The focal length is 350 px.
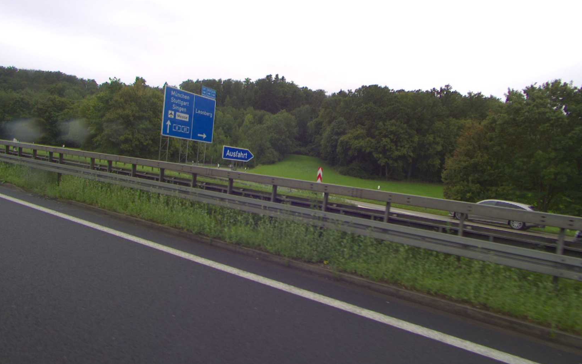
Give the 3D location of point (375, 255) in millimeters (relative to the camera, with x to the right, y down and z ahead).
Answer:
(1485, 1242, 6237)

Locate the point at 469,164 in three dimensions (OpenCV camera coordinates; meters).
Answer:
(13.21, -1.22, 26.34)

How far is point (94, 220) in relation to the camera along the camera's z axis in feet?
27.9

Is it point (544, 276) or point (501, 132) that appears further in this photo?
point (501, 132)

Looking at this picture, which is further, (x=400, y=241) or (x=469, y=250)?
(x=400, y=241)

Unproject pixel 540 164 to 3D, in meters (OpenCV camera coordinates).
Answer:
(16.09, -1.06, 22.93)

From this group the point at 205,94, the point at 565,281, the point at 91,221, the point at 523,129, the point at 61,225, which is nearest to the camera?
the point at 565,281

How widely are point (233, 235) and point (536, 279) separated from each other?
5.29 metres

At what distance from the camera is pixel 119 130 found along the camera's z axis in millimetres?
46591

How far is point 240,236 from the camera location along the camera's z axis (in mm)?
7439

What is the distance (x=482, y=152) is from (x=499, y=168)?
188 cm

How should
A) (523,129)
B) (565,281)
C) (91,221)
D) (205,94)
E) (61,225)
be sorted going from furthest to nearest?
(205,94) > (523,129) > (91,221) > (61,225) > (565,281)

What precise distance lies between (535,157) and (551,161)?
12.6ft

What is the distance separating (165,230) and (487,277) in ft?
22.0

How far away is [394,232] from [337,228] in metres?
1.07

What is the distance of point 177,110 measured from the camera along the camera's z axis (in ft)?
101

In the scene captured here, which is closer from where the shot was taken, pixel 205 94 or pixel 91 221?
pixel 91 221

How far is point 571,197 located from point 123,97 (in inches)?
1984

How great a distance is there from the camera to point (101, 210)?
969cm

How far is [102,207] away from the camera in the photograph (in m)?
9.92

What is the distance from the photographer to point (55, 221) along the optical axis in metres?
7.52

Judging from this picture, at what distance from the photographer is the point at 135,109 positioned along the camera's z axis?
46.4 metres

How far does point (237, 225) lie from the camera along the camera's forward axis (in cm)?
812
